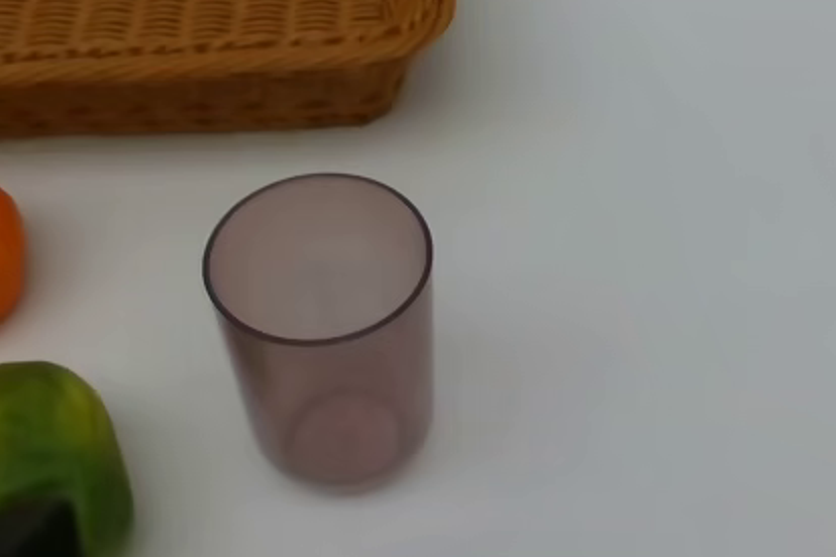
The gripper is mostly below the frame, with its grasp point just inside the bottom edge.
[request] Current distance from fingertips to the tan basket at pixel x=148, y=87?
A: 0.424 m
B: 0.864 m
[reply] A
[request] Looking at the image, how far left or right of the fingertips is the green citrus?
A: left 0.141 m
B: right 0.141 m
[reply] A
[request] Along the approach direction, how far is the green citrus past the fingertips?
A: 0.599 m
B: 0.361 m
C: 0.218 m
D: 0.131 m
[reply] C
